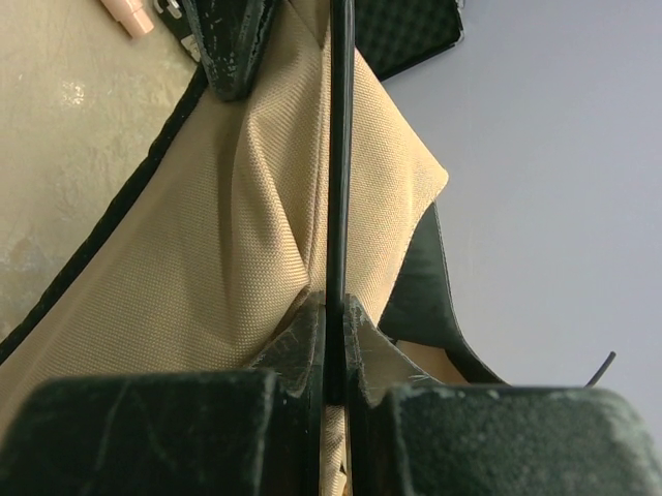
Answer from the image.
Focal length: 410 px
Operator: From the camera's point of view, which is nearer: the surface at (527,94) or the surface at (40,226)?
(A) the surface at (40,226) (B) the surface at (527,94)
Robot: (A)
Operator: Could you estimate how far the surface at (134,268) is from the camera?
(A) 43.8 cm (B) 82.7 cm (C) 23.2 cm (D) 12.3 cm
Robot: (D)
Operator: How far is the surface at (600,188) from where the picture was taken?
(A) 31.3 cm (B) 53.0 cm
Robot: (B)
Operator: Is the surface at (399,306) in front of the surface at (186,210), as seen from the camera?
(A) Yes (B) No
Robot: (B)
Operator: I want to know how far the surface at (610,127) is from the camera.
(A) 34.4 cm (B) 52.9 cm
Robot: (B)
